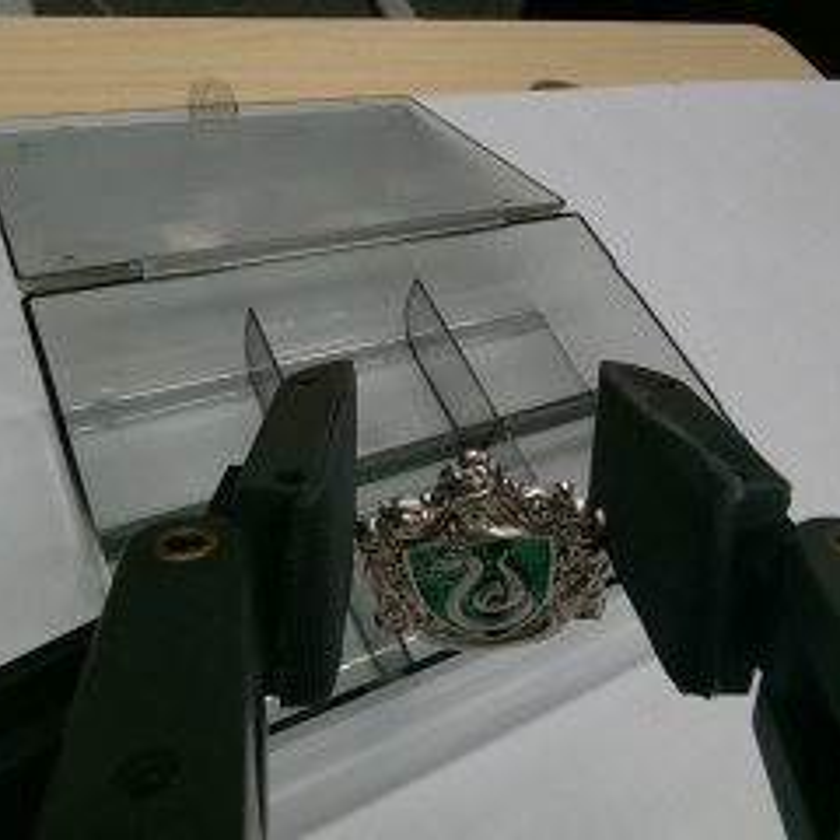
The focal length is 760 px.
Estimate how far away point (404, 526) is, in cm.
9.8
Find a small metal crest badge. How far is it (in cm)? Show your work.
Position in the image: (488, 565)
Edges: (365, 566), (601, 532)
Apparent size = √((601 − 365)² + (566 − 532)²) = 238 px
Physical size ≈ 3.2 cm
Distance from the camera = focal length × physical size / apparent size = 760 × 3.2 / 238 = 10.2 cm
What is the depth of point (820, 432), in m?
0.299
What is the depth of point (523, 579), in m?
0.100
